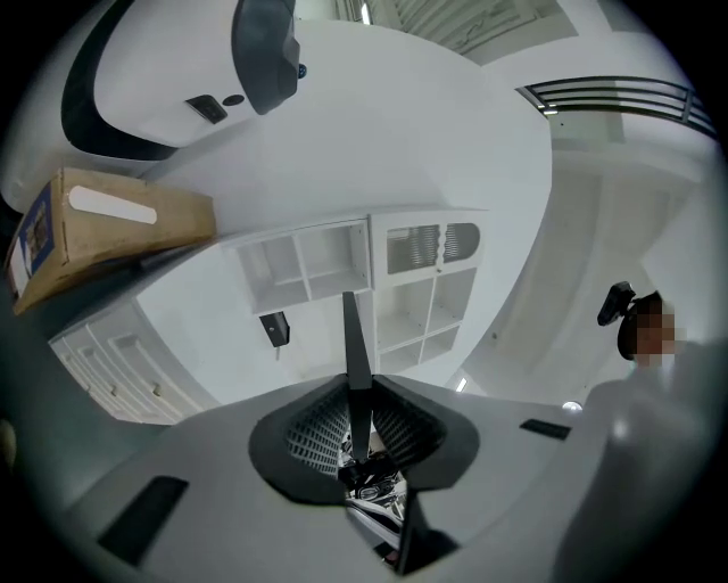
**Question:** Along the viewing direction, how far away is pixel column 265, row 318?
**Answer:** Approx. 67.0 cm

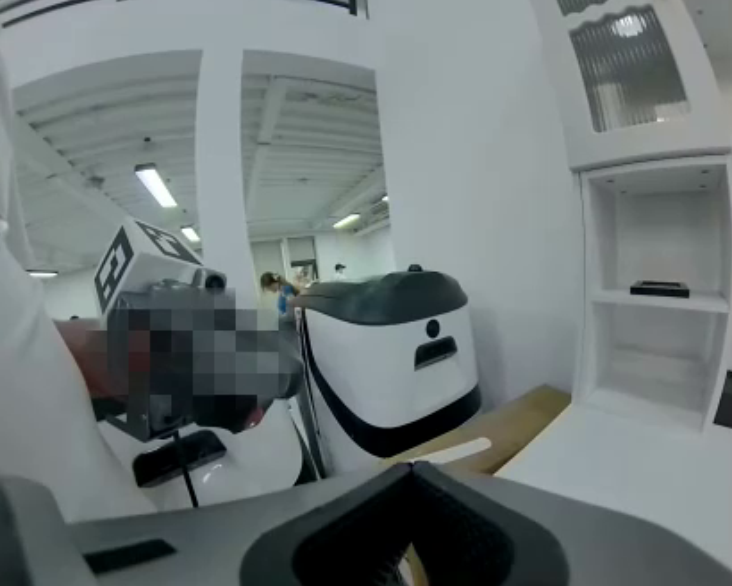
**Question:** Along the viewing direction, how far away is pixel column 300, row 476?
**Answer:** Approx. 51.8 cm

